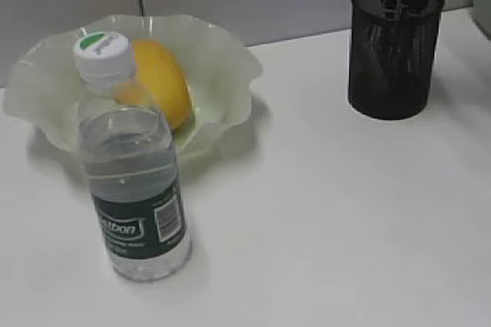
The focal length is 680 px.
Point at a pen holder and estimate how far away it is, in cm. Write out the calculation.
Location: (392, 39)
Opposite edges: (378, 117), (396, 5)
Apparent span = √((396 - 378)² + (117 - 5)²) = 113 px
Real span ≈ 9.8 cm
Depth = focal length · real span / apparent span = 680 · 9.8 / 113 = 59.0 cm
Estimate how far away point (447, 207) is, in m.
0.547
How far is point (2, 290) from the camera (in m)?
0.476
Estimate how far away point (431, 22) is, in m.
0.583
